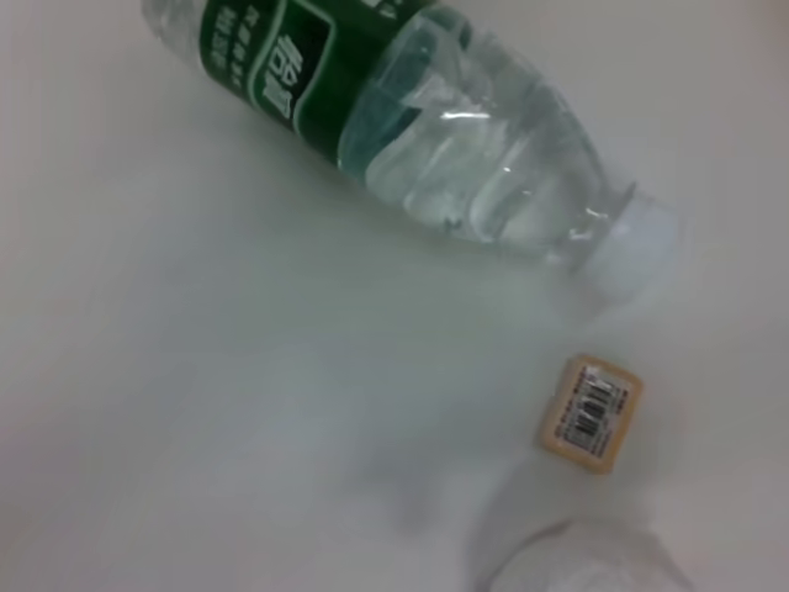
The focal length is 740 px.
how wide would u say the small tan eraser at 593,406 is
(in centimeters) The span of the small tan eraser at 593,406 from edge to edge is 2.3 cm.
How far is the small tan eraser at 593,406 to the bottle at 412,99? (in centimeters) From the small tan eraser at 593,406 to the bottle at 412,99 it is 10.7 cm.
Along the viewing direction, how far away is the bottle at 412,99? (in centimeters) The z-distance from the camera to the bottle at 412,99 is 20.9 cm.
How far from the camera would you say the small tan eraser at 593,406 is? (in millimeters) The small tan eraser at 593,406 lies at roughly 230 mm from the camera.
